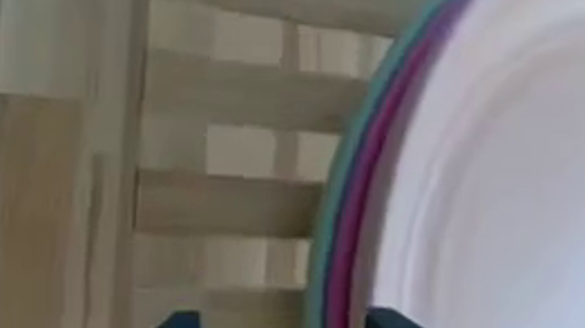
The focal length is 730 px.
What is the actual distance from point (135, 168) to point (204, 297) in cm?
3.4

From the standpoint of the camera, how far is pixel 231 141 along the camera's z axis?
0.17m

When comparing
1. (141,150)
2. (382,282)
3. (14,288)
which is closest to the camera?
(382,282)

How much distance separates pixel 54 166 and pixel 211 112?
17.0cm

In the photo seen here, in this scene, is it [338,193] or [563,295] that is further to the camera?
[563,295]

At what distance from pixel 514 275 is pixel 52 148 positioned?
211mm

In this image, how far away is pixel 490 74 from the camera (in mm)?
167

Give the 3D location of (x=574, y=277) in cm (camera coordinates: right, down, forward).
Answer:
(7.2, 3.0, 19.2)

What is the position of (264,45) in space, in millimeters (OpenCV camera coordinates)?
(-7, -28, 175)

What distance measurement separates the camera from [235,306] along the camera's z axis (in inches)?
6.70

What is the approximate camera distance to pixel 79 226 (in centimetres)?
31.8

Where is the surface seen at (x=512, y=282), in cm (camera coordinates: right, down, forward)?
(5.3, 2.9, 18.2)

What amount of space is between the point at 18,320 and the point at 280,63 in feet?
0.65

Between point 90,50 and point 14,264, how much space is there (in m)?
0.10

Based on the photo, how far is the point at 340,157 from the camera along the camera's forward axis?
0.490ft

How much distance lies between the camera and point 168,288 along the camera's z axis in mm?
163

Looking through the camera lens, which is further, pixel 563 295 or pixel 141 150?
pixel 563 295

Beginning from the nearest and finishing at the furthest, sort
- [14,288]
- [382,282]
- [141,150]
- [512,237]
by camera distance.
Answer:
[382,282]
[141,150]
[512,237]
[14,288]

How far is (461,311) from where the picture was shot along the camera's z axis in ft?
0.57

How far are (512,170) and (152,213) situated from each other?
0.282 ft

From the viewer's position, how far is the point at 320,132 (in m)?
0.18

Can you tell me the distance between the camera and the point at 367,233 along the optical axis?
0.13 meters
